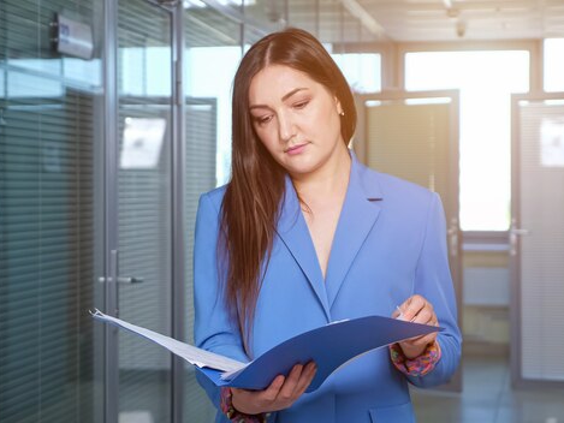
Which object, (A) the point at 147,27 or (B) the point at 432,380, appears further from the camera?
(A) the point at 147,27

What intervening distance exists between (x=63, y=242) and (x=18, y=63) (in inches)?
26.1

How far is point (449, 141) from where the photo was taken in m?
7.74

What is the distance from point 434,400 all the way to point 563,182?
1.85 metres

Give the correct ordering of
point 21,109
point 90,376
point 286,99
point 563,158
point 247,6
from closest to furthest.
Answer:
point 286,99
point 21,109
point 90,376
point 247,6
point 563,158

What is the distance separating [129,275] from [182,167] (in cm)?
66

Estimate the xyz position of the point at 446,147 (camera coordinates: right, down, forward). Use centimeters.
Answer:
(127, -50, 786)

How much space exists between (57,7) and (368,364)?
225 centimetres

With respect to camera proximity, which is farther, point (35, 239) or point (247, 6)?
point (247, 6)

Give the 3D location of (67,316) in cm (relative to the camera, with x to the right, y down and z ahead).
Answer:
(-73, 36, 347)

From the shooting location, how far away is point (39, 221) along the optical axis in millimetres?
3238

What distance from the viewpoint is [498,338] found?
940 centimetres

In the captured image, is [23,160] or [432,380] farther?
[23,160]

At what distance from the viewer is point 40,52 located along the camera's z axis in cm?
322

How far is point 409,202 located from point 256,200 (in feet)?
0.74

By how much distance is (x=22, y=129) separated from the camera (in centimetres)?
311

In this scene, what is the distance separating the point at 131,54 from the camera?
13.0ft

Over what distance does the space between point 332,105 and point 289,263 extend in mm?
247

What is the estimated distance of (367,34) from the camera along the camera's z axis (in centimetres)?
880

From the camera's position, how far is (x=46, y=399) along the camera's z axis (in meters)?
3.32

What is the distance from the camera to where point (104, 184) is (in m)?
3.73

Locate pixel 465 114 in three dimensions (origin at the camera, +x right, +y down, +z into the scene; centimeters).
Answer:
(181, -95, 999)

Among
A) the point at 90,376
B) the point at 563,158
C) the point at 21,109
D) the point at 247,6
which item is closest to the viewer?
the point at 21,109
